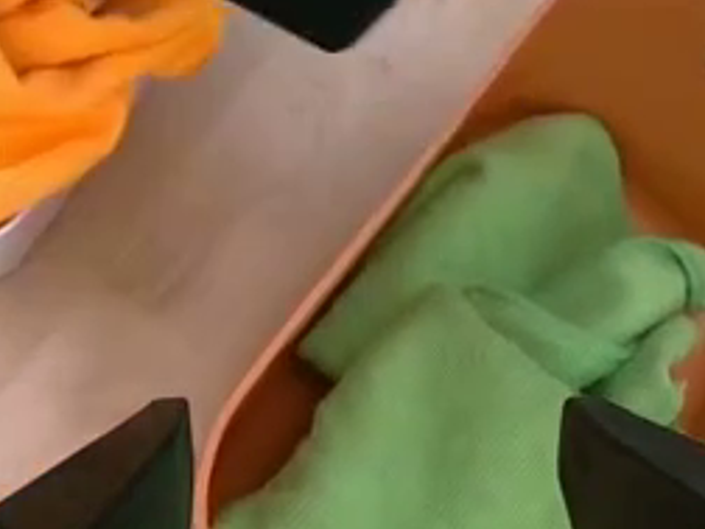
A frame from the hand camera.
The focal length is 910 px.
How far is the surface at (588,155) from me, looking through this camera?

Approximately 38.5 centimeters.

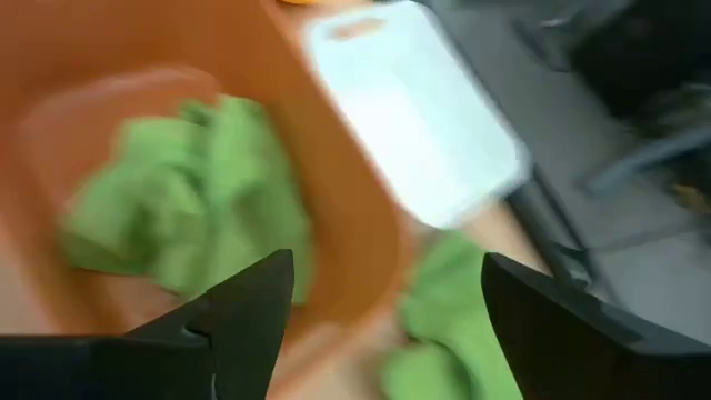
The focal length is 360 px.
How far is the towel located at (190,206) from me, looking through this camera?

Approximately 21.9 centimeters.

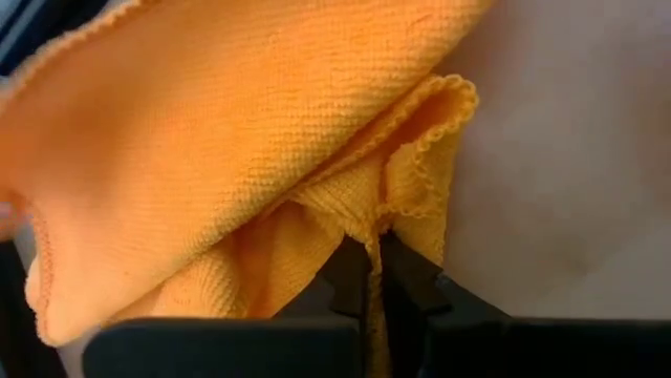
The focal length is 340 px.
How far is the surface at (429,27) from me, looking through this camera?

Approximately 8.5 centimeters.

